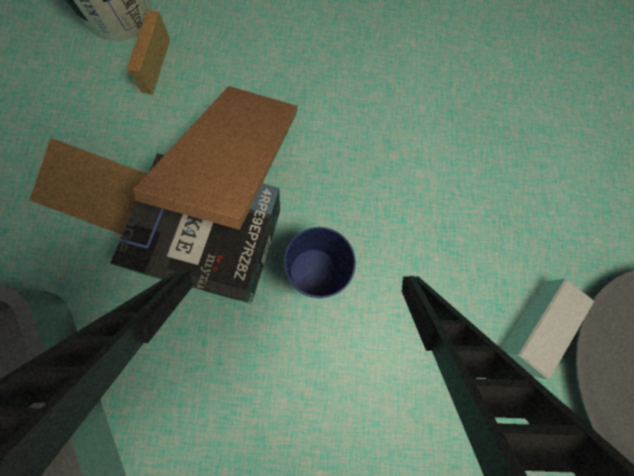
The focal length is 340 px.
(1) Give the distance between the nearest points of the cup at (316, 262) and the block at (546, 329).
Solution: about 5.8 inches
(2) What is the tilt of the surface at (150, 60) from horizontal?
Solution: about 90 deg
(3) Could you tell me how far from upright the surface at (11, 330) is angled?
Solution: about 90 deg
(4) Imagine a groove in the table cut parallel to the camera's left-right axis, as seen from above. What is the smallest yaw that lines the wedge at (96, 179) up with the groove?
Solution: about 20 deg
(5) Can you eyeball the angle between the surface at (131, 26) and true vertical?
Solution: about 8 deg
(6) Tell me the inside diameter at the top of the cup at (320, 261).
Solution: about 1.9 inches
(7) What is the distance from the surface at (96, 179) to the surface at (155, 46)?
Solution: about 5.2 inches
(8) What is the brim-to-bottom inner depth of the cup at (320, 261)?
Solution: about 2.1 inches
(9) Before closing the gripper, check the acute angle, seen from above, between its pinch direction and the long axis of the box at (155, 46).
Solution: about 82 deg
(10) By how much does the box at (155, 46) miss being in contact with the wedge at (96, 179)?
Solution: about 2.9 inches
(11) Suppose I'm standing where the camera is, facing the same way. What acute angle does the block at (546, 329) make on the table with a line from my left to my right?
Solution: about 50 deg
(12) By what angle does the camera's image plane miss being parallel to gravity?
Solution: about 75 deg
